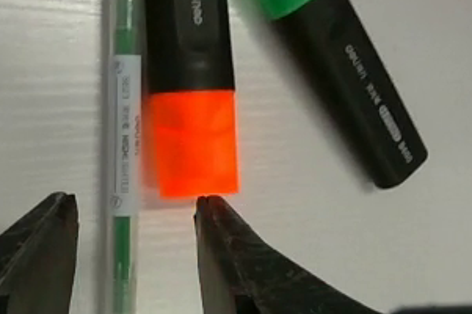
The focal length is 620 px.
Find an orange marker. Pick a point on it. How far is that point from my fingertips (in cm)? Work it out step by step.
Where the fingertips would meet: pixel (133, 206), depth: about 14.9 cm
Orange marker: pixel (190, 63), depth: about 18.3 cm
Forward = object depth - fingertip depth = 18.3 - 14.9 = 3.4 cm
Right of the fingertips: about 1.6 cm
Down from the fingertips: about -3.9 cm
Straight-line distance = sqrt(forward^2 + right^2 + down^2) = sqrt(3.4^2 + 1.6^2 + (-3.9)^2) = 5.4 cm
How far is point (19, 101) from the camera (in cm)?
18.1
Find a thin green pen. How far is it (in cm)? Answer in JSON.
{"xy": [124, 204], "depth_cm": 18.9}
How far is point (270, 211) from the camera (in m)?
0.21
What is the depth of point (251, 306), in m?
0.08
